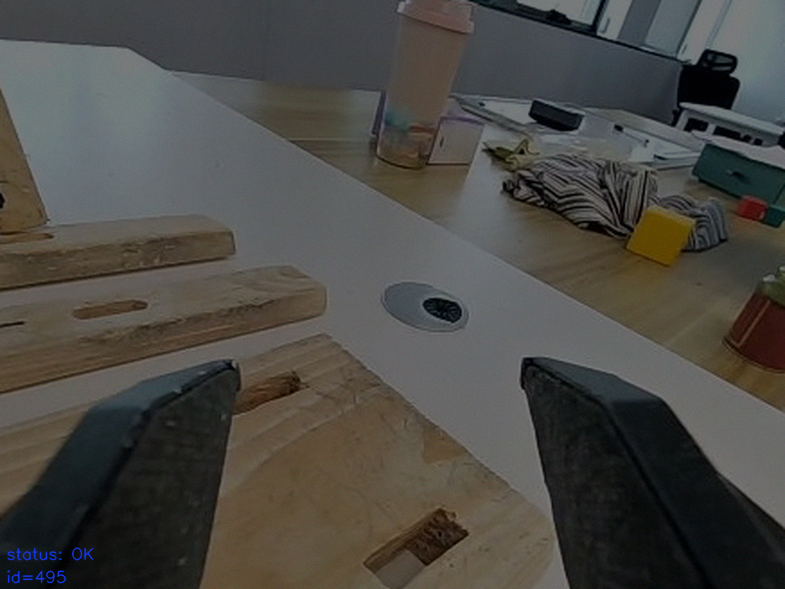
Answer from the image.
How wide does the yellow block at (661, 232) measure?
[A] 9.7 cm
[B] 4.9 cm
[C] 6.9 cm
B
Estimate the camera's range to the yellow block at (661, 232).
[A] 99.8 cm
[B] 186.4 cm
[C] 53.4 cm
C
